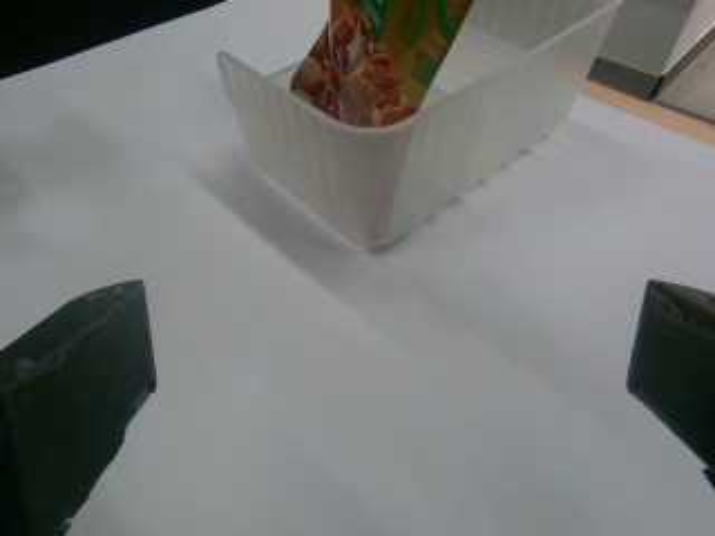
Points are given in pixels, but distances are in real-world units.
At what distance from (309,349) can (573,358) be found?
0.13m

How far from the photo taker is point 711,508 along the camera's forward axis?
199 millimetres

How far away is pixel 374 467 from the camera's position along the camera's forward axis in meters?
0.21

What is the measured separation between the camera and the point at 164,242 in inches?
11.68

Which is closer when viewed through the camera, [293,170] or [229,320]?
[229,320]

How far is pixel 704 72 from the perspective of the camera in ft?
5.42

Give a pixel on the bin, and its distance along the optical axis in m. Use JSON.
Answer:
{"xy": [378, 157], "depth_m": 0.222}

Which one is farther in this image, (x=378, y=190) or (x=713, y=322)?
(x=378, y=190)

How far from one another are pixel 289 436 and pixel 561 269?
175mm

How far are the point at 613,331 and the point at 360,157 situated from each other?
15.7 cm

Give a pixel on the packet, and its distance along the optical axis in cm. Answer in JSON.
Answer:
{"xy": [367, 56], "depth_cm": 25.5}

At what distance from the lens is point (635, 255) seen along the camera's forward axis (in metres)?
0.28

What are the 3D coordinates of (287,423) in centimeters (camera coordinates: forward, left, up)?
(22.3, 3.3, -7.2)

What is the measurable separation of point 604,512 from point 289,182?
0.23 meters

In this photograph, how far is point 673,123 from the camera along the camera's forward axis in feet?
1.30

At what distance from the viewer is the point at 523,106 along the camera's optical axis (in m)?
0.29

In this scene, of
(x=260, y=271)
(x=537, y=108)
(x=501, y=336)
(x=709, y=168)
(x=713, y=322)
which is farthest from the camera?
(x=709, y=168)

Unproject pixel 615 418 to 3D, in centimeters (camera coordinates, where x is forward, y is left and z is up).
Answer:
(22.2, -11.7, -6.9)

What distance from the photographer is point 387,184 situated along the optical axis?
0.785 feet
